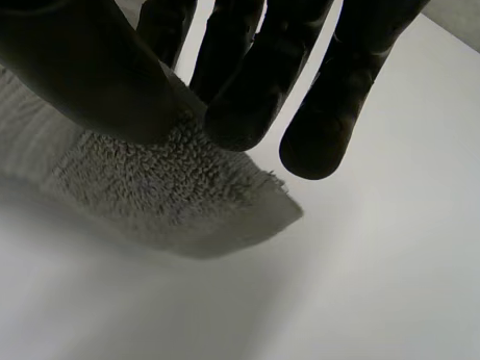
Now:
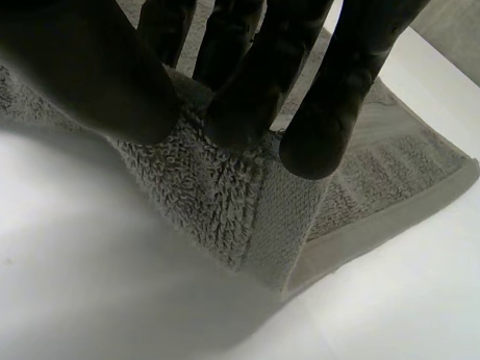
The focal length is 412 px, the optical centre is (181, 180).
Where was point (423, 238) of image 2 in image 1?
hidden
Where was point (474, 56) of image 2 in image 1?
out of view
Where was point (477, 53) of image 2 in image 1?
out of view
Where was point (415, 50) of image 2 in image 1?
out of view
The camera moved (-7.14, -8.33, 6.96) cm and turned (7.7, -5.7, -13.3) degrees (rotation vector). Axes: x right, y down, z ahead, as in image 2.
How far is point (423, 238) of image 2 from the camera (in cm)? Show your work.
In image 1: hidden, so can't triangulate
Estimated depth ≈ 28.2 cm
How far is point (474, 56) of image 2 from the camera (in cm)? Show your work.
In image 1: out of view, so can't triangulate
Estimated depth ≈ 58.3 cm
